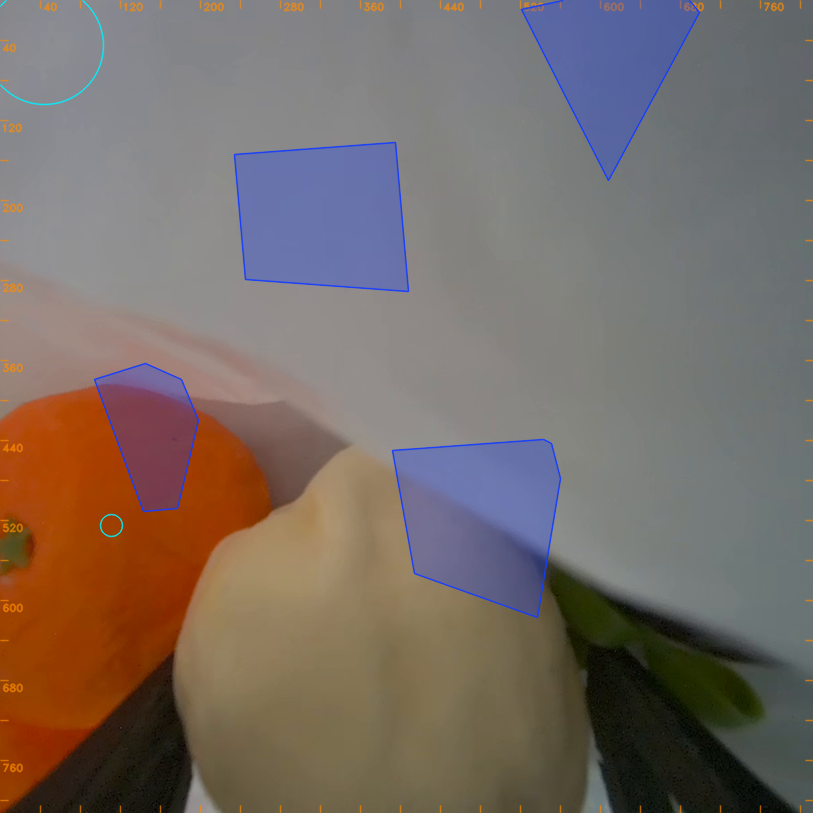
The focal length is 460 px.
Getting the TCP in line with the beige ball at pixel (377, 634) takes 3 mm left and 21 mm up.
